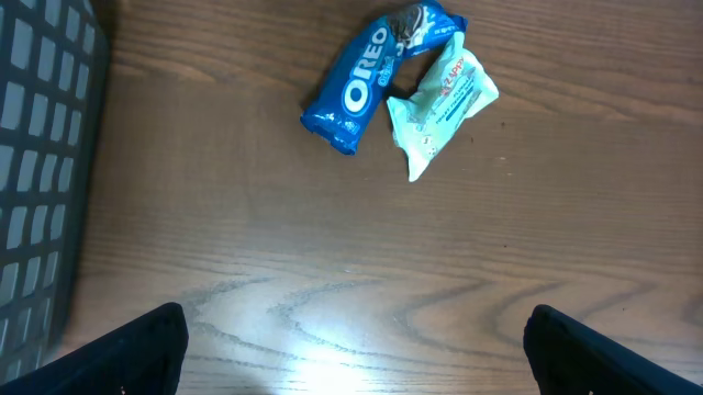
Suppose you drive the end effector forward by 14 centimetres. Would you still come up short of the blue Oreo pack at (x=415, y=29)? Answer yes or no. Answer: Yes.
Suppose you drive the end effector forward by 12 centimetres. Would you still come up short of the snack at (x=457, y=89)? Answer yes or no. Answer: Yes.
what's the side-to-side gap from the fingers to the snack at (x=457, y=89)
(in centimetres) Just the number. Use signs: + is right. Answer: 9.3
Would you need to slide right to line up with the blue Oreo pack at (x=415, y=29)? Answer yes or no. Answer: Yes.
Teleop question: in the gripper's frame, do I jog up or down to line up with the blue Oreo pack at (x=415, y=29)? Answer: up
